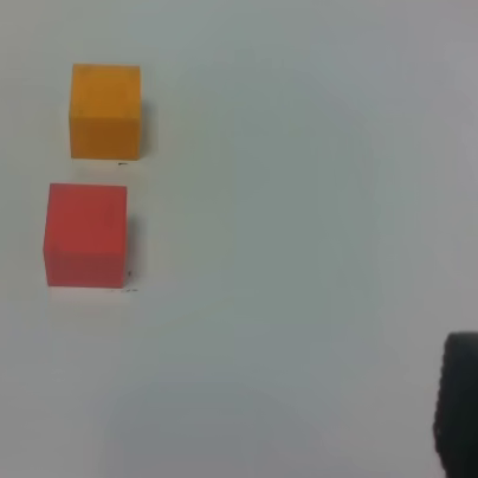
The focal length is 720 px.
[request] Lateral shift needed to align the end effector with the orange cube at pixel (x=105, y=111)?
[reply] Left: 2.5 cm.
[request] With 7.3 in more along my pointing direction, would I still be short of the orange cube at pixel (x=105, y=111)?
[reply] Yes.
